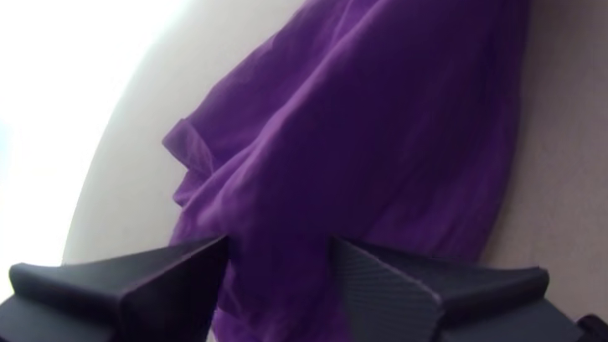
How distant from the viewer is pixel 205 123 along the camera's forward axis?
0.175 metres

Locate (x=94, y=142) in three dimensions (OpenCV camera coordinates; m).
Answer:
(-0.400, -0.055, 0.447)

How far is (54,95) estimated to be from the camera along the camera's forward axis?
362mm

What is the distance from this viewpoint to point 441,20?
0.333 feet

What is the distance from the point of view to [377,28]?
0.100m

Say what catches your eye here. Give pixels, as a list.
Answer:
- cloth (389, 105)

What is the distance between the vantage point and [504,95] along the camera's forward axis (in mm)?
117

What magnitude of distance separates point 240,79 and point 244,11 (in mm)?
144

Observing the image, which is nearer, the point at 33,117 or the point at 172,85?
the point at 172,85

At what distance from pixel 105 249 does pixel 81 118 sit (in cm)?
30.8

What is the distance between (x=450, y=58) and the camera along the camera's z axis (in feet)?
0.353

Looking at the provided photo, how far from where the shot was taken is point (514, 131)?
11.4 cm

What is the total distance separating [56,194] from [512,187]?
660 mm

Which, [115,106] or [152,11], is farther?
[152,11]

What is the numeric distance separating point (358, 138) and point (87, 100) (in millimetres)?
537

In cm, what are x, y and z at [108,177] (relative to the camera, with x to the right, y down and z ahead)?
(-24.8, 0.9, 30.8)

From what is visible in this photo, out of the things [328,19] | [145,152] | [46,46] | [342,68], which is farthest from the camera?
[46,46]

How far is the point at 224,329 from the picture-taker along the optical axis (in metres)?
0.135
